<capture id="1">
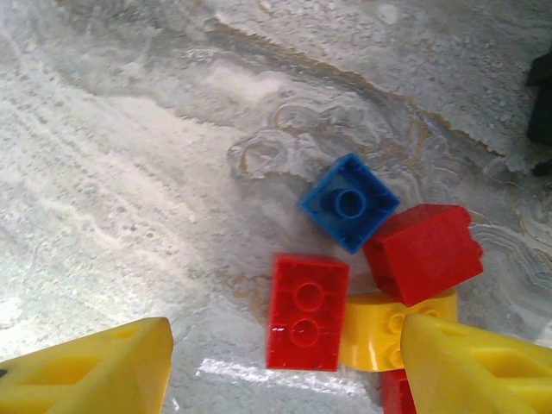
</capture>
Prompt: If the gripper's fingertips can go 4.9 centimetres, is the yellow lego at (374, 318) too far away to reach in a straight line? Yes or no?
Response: yes

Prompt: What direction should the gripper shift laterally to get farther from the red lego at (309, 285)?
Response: left

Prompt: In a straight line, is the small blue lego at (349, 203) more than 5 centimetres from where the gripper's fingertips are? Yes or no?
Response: yes

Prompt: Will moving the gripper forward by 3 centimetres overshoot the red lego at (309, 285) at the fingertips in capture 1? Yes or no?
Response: no

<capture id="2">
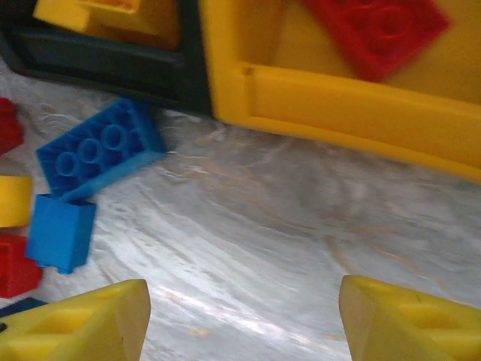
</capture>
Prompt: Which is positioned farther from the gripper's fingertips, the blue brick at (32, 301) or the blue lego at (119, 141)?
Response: the blue brick

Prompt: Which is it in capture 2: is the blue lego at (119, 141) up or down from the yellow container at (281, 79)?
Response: down

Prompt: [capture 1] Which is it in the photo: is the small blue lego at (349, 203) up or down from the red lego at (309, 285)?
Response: up

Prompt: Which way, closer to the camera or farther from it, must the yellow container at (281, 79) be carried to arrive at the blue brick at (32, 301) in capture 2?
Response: farther

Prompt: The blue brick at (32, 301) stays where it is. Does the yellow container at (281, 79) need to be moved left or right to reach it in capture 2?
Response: left

